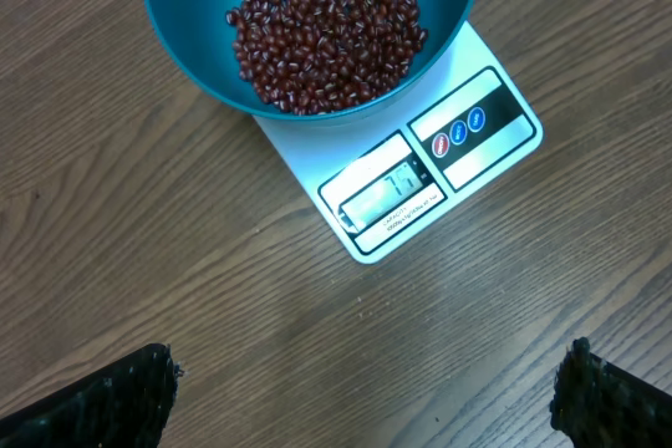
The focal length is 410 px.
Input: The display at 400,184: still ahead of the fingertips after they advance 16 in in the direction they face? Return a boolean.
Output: False
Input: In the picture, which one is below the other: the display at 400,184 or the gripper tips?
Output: The gripper tips appear below the display at 400,184 in the picture.
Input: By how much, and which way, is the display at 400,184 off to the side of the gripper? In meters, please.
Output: From here, 0.018 m right.
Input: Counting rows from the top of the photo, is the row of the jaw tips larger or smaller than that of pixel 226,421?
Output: The row number is smaller for the jaw tips.
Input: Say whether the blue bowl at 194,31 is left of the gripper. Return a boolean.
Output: True
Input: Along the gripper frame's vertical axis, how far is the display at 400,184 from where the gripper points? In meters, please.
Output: The gripper should go 0.021 m down.
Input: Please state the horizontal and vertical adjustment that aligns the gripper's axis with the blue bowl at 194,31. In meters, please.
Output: Move 0.100 m left and 0.071 m up.
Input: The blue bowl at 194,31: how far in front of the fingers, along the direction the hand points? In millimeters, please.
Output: Close to 180 mm.
